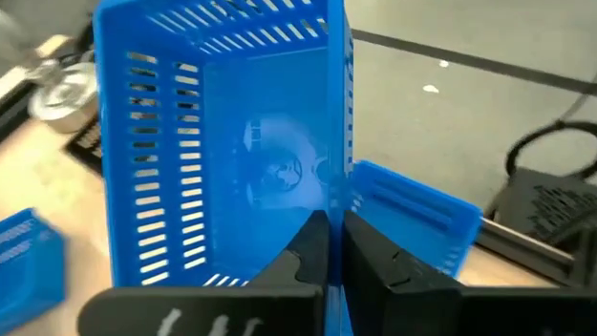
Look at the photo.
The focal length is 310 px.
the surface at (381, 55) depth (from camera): 1.568 m.
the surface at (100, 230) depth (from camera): 0.383 m.
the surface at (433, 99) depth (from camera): 1.364 m.
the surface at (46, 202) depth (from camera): 0.428 m.
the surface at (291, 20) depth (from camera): 0.137 m.
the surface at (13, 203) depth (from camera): 0.442 m.
